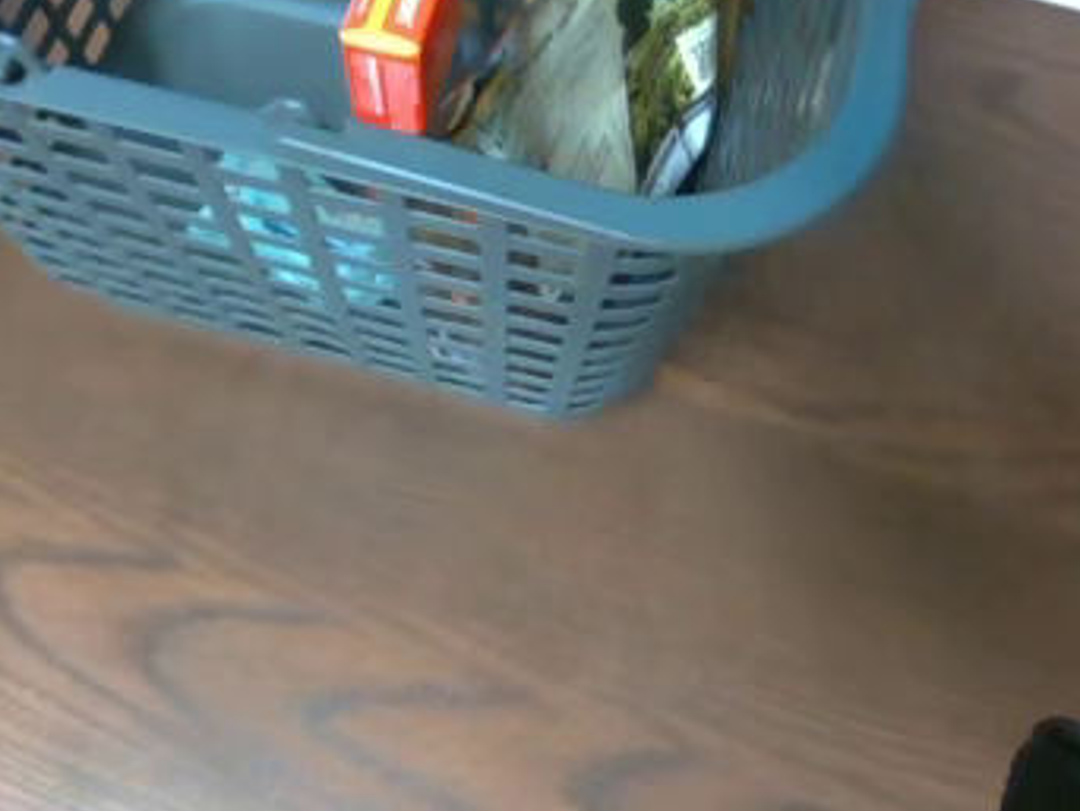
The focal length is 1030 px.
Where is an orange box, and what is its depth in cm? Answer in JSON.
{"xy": [399, 36], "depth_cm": 44.4}
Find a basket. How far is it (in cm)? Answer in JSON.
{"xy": [77, 23], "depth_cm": 60.0}
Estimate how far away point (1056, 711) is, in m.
0.503
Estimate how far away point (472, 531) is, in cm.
54.5
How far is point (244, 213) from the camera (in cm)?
38.6
